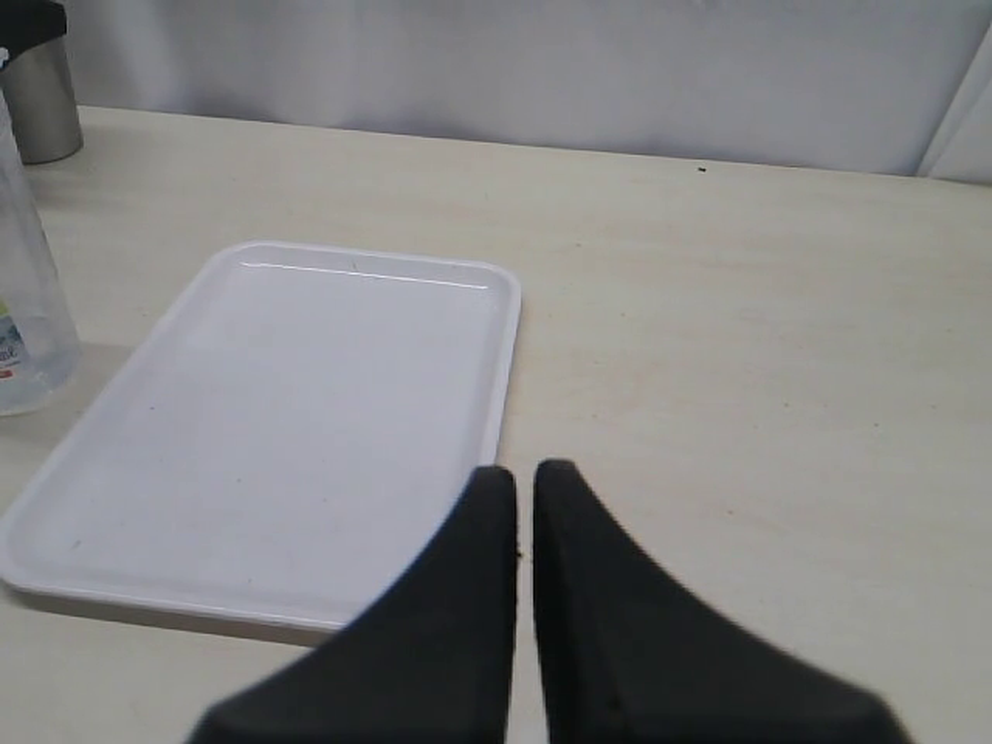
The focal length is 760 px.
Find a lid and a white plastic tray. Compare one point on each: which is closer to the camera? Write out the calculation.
Lid: at (36, 27), depth ~ 54.7 cm
White plastic tray: at (295, 430), depth ~ 39.6 cm
Comparison: 39.6 < 54.7
Answer: white plastic tray
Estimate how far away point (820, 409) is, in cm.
42.8
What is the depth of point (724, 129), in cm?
66.6
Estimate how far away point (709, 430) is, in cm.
41.1
